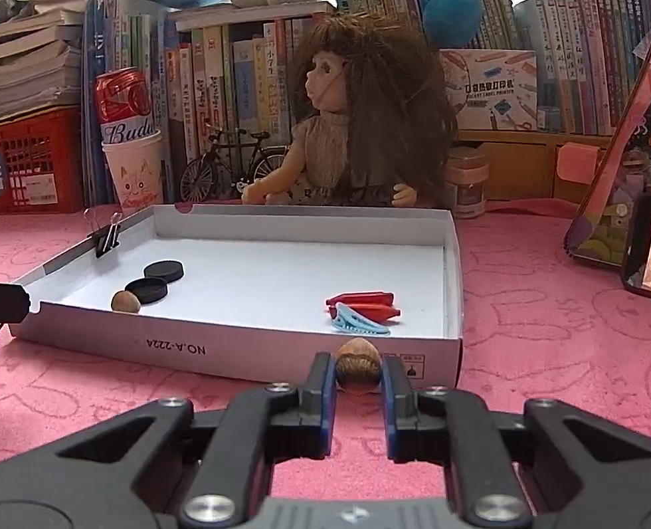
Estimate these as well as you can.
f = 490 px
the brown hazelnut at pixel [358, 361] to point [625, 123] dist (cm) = 34
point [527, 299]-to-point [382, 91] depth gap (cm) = 10
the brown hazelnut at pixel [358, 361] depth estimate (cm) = 12
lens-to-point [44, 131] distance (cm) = 60
